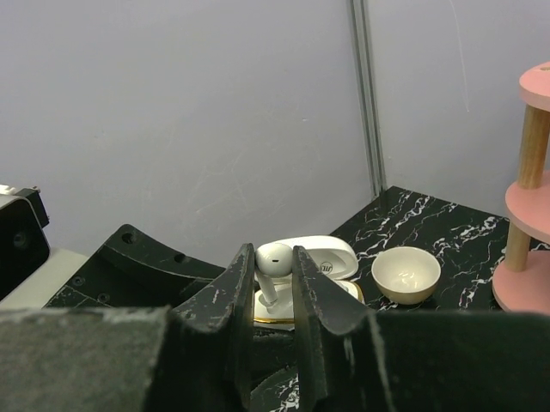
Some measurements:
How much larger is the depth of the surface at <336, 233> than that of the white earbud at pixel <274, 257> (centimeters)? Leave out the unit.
67.9
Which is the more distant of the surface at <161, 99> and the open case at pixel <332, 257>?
surface at <161, 99>
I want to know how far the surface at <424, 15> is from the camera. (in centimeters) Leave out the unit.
62.6
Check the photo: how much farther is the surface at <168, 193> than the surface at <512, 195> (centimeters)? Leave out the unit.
11.9
